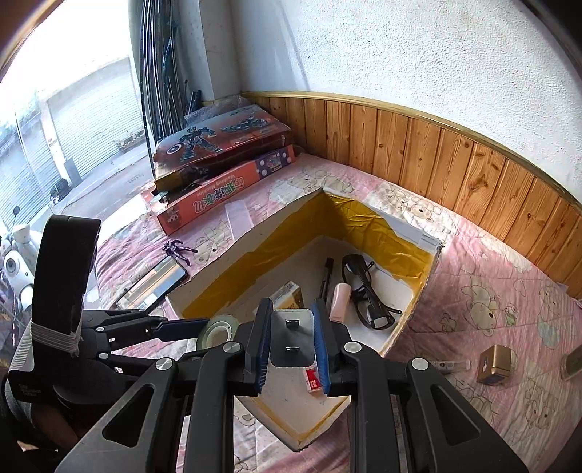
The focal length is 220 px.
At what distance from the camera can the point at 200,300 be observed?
0.934 ft

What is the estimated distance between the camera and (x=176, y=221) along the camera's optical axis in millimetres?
504

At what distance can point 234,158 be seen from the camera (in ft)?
1.99

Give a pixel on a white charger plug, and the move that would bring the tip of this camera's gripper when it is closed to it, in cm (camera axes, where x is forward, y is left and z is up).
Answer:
[291, 336], offset (-3.2, 0.1, -0.5)

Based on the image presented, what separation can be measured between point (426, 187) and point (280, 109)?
58.1cm

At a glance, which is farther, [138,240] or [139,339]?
[138,240]

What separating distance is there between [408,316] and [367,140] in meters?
0.55

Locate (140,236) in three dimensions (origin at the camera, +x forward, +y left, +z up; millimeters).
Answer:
(514, 411, 28)

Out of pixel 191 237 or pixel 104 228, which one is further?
pixel 104 228

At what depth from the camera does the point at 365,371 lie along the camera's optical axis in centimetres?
6.3

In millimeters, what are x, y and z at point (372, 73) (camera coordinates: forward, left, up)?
(432, -217, 458)

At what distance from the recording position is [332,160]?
28.19 inches

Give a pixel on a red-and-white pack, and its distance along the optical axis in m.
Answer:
[313, 380], 0.251 m

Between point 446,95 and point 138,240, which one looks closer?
point 446,95

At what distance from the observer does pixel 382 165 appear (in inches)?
23.21

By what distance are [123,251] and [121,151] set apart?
4322mm

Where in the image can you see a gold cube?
(494,364)

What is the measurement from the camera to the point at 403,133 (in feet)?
1.58

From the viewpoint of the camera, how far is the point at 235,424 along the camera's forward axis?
0.22 m

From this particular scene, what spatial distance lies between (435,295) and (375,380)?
0.36 metres
